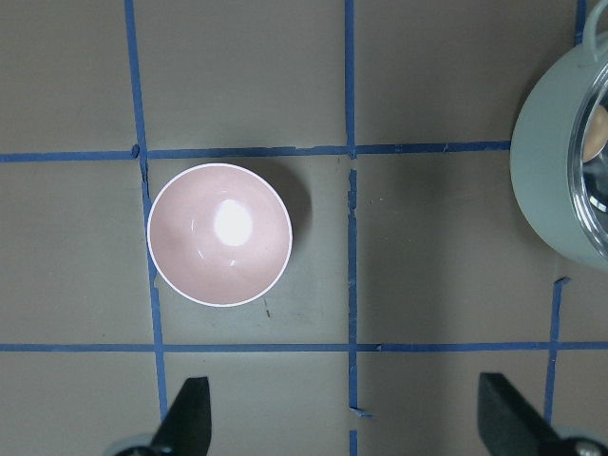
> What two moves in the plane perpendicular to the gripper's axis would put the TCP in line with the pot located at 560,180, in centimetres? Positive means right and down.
(20.4, -7.4)
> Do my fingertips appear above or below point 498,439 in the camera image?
above
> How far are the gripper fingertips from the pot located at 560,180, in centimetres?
31.5
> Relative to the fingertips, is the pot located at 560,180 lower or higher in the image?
higher
